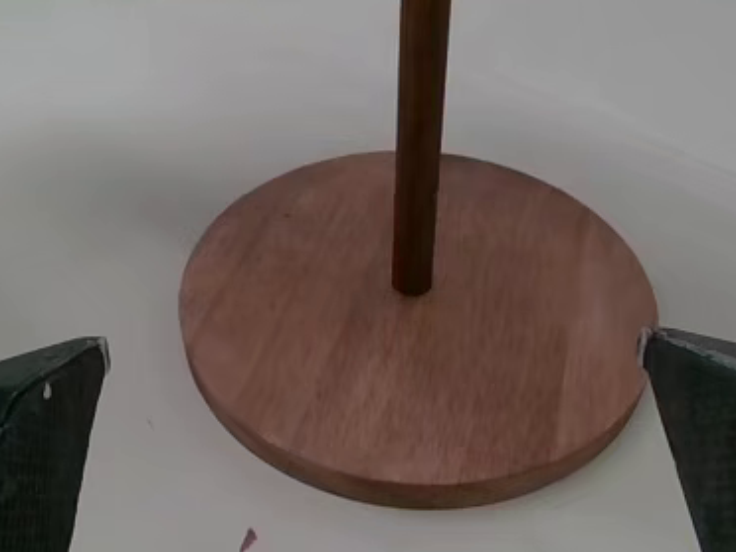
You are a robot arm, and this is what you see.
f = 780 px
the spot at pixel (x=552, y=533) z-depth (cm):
18.8
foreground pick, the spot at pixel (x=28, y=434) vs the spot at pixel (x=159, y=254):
spot at pixel (x=28, y=434)
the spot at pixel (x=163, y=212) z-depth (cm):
27.6
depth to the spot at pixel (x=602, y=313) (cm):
23.1
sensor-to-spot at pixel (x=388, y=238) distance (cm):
25.3
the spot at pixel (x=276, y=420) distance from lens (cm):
20.0
